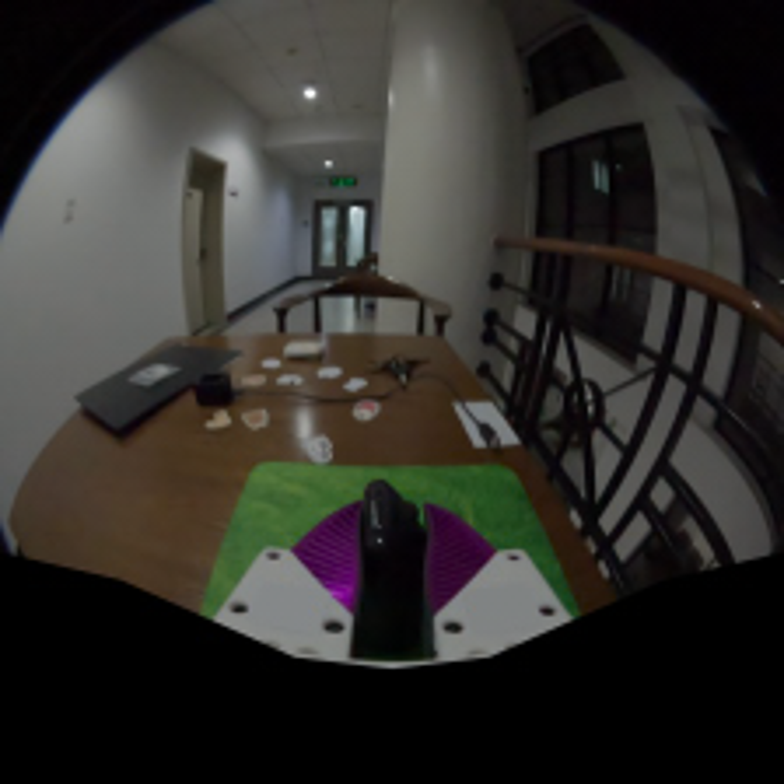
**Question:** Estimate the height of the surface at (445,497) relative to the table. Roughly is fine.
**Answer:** About 0.00 m

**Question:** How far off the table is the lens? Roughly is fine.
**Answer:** About 0.20 m

